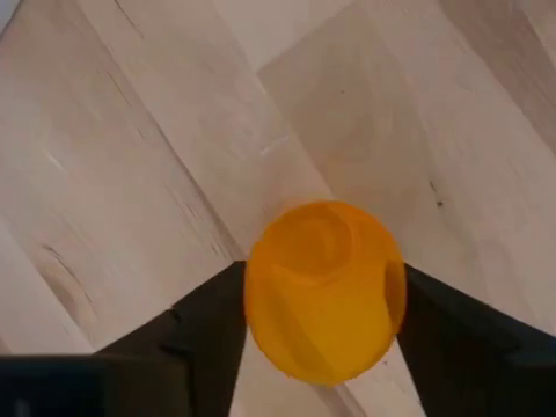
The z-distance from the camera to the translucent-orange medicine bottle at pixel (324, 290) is 0.090 metres.
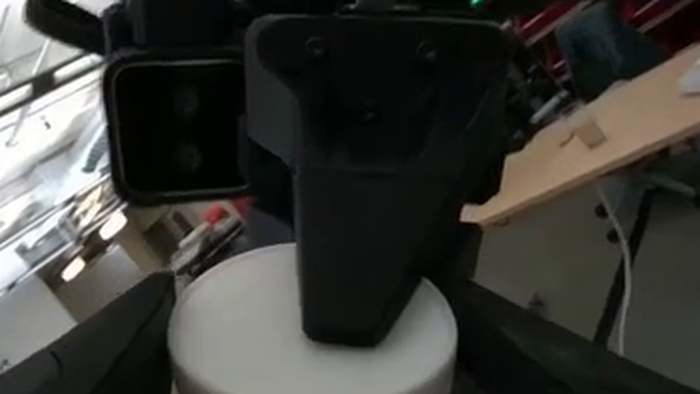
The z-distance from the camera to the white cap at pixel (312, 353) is 0.090 metres.
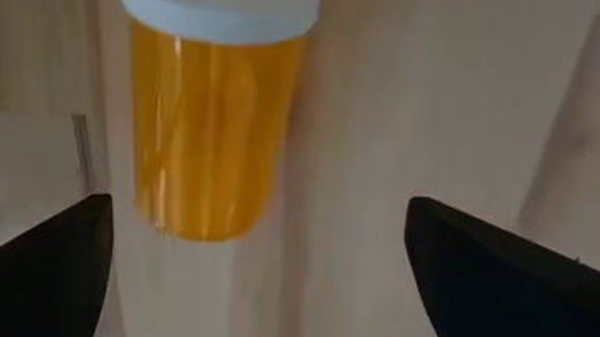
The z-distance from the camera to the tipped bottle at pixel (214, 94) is 0.111 metres.
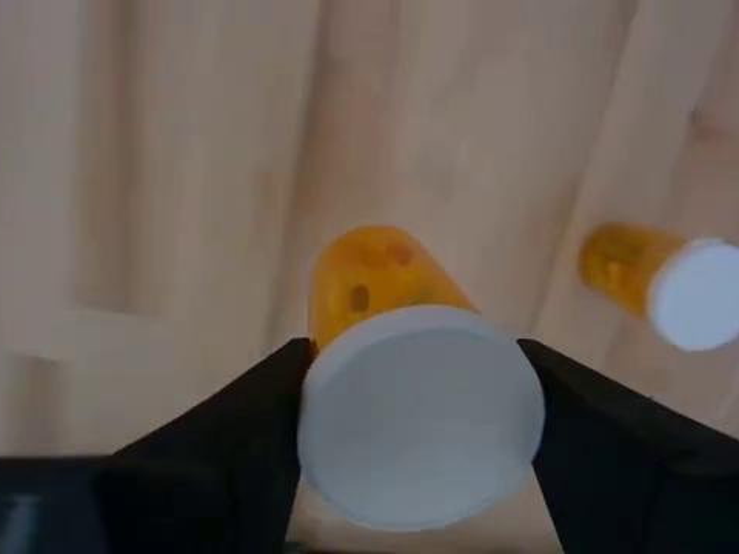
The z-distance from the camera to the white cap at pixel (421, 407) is 0.086 metres.
